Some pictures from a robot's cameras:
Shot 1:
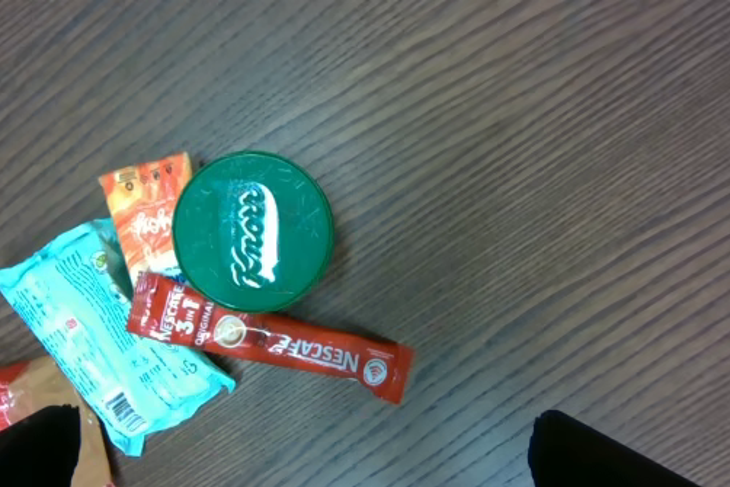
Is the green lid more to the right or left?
left
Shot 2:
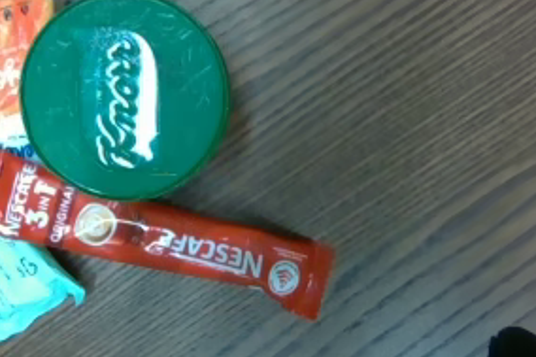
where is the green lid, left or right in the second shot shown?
left
